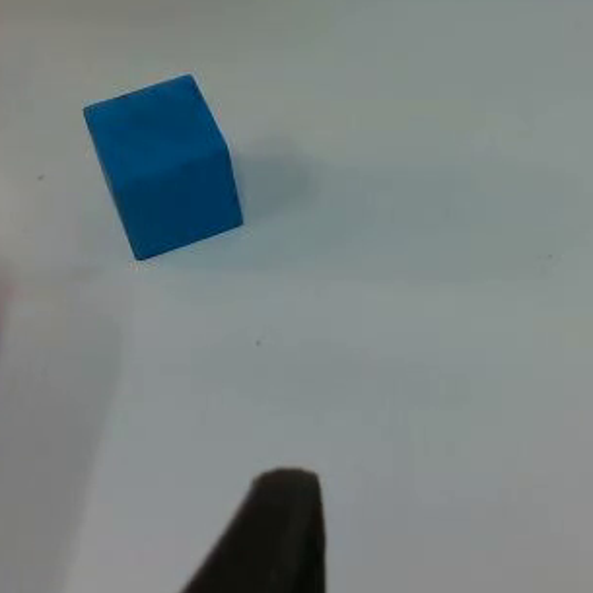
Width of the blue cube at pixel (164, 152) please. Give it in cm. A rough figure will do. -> 5 centimeters
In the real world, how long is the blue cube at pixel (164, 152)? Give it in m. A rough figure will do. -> 0.07 meters
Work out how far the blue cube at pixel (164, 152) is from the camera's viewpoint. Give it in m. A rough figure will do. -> 0.48 meters
